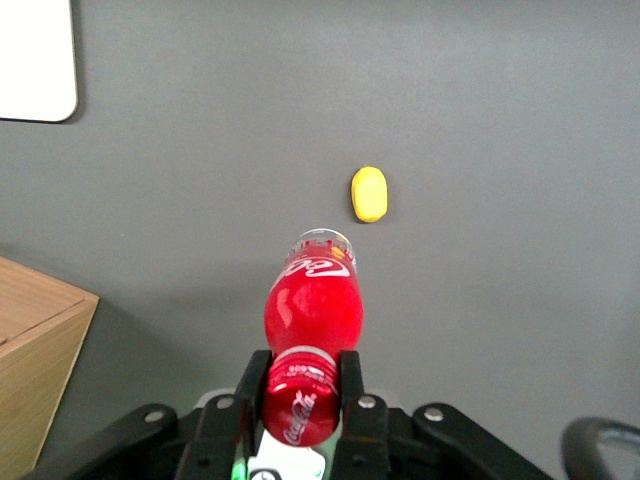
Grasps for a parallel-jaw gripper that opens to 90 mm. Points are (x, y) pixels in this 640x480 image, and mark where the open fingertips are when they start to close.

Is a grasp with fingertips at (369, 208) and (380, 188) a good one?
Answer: No

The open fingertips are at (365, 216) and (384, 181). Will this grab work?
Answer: No

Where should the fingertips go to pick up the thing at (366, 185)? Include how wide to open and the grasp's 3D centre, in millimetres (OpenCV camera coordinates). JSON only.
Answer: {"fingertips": [[344, 194], [390, 193]], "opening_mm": 69, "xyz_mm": [64, -70, 581]}

